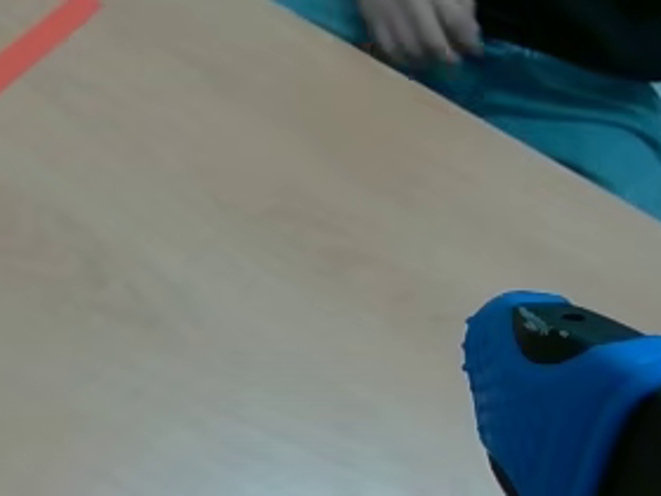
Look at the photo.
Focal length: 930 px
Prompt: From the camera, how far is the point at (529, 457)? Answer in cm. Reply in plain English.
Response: Looking through the camera, the point at (529, 457) is about 11.0cm away.

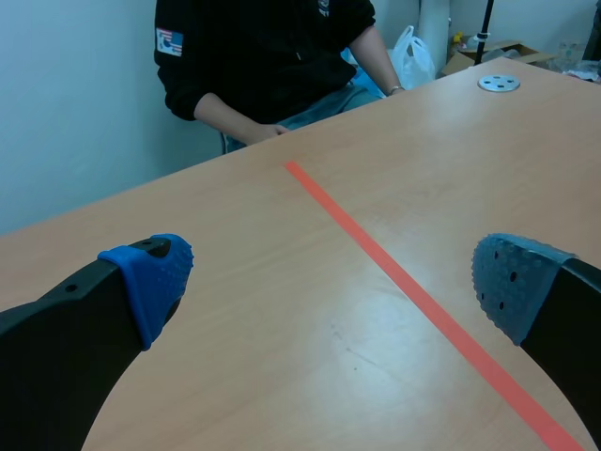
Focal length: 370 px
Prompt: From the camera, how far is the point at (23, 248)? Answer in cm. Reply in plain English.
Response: Looking through the camera, the point at (23, 248) is about 53.5cm away.

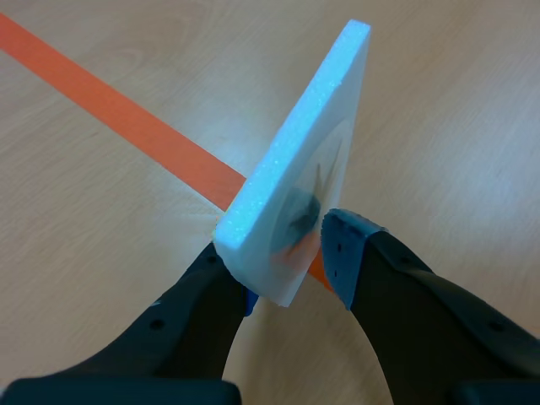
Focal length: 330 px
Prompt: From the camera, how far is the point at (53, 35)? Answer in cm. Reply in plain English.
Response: Looking through the camera, the point at (53, 35) is about 22.1cm away.

